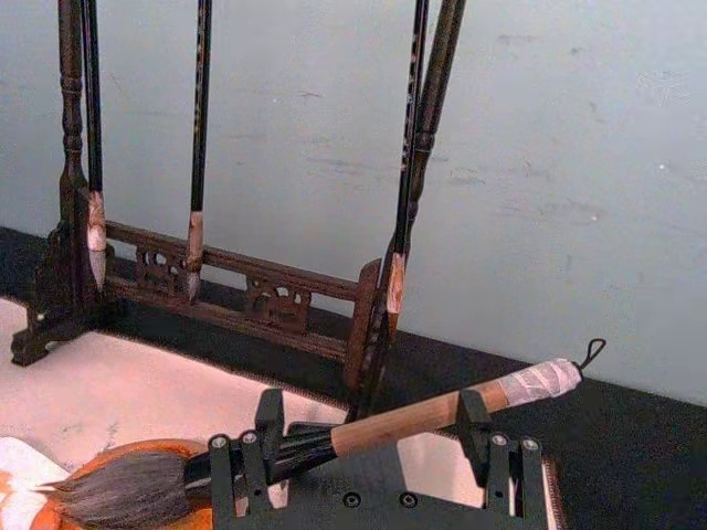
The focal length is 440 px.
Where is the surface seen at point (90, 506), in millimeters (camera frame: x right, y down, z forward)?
(-131, 121, 217)

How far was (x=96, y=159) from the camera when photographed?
30.0 centimetres

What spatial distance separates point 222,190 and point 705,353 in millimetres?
503

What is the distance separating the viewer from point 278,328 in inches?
12.32

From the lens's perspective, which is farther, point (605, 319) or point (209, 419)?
point (605, 319)

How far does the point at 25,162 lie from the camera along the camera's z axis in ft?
1.746

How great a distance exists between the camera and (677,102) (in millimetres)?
345

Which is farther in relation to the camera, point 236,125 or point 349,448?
point 236,125

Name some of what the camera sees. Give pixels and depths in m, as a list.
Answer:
- brush (420,414): 0.199 m

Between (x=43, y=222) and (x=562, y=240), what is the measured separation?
61.1cm

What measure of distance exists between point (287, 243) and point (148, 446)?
260mm

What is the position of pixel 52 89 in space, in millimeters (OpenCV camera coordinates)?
(-339, -200, 490)

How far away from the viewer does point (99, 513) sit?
0.708 feet

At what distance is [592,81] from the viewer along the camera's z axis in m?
0.354

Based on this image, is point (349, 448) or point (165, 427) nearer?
point (349, 448)

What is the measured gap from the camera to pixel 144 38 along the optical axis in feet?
1.453

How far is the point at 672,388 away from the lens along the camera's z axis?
420mm

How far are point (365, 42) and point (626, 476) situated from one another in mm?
407
